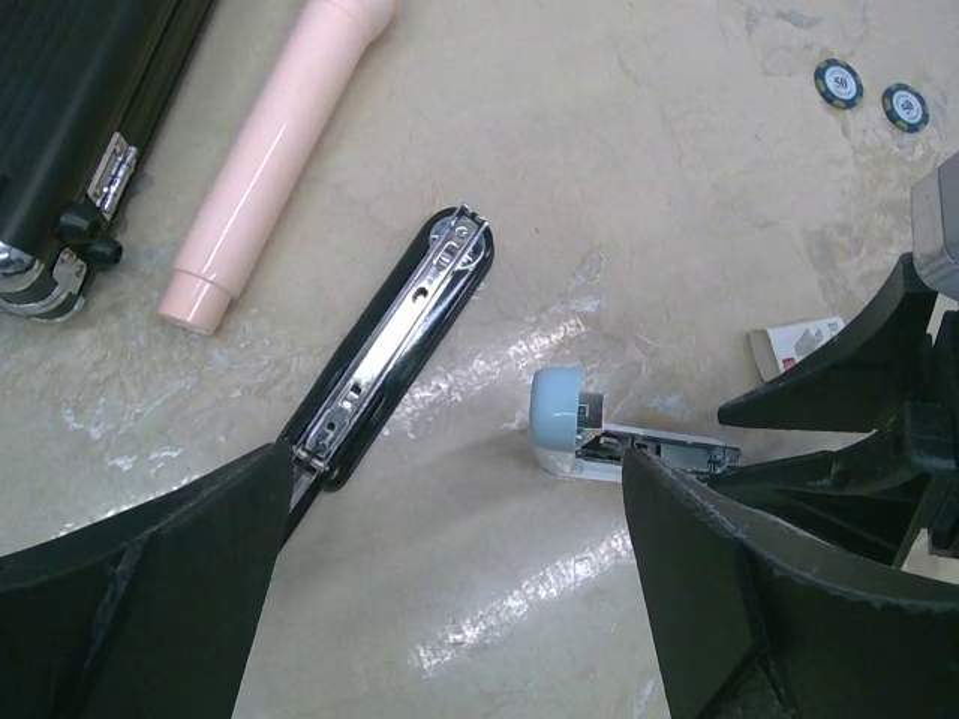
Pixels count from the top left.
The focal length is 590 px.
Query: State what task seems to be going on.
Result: A gripper seems to be reaching for one of the staplers.
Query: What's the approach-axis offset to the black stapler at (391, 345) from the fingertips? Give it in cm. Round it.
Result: Still 10 centimeters.
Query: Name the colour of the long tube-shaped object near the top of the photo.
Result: Light pink
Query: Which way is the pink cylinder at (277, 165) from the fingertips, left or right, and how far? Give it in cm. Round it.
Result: From here, 9 centimeters to the left.
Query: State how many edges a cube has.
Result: Twelve edges
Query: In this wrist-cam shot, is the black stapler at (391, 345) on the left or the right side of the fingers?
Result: The black stapler at (391, 345)? left.
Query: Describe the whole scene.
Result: Several objects lie on a worn, shiny beige surface, including two staplers, a long tube-shaped object, two poker chips, a small box and a dark object with metal fittings. Dark gripper fingers reach in from the bottom and right edges.
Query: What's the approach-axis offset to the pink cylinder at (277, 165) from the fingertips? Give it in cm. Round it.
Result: 17 centimeters in the pointing direction.
